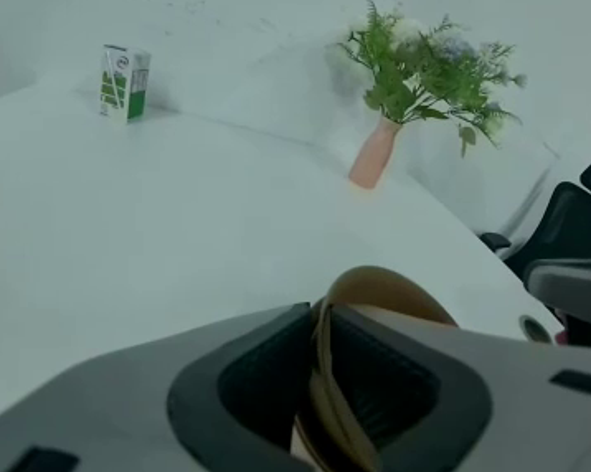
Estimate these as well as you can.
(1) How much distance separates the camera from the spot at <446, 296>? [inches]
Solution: approx. 10.7 in
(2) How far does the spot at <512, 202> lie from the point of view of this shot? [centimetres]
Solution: approx. 88.1 cm
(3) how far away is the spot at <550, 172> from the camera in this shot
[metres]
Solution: approx. 0.825 m
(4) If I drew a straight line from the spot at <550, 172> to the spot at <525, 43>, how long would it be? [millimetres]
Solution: approx. 755 mm
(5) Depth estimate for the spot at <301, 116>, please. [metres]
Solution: approx. 0.478 m
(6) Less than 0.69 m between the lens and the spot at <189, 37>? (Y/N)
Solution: Y
